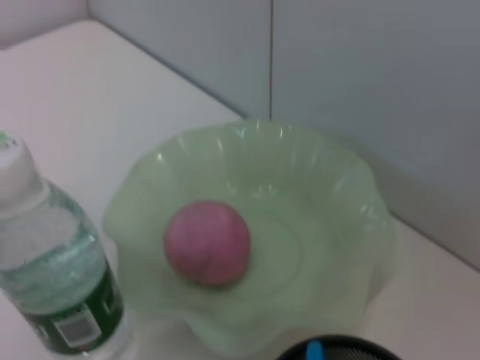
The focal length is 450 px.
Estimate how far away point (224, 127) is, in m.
0.421
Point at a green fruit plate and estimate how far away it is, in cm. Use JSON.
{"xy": [323, 225], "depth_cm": 38.4}
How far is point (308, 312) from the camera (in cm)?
33.5
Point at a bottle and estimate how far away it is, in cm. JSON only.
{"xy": [52, 277], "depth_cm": 24.9}
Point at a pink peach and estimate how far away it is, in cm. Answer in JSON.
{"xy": [208, 242], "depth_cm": 32.4}
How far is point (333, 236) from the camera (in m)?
0.373
